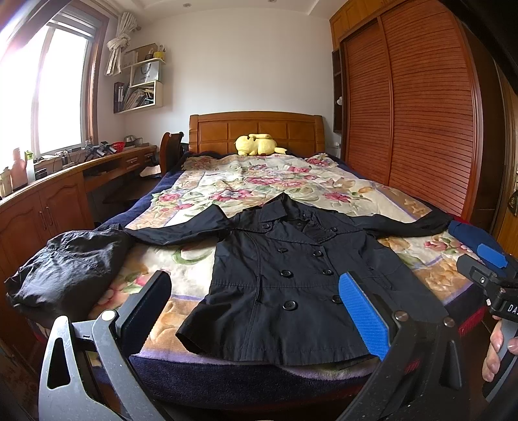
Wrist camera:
camera to the yellow plush toy at (252, 145) distance pls
Use centimetres.
174.1 cm

which is deeper the floral blanket at (236, 183) or the black garment at (272, 306)
The floral blanket

The yellow plush toy at (252, 145): how long? Use centimetres.
38.0 cm

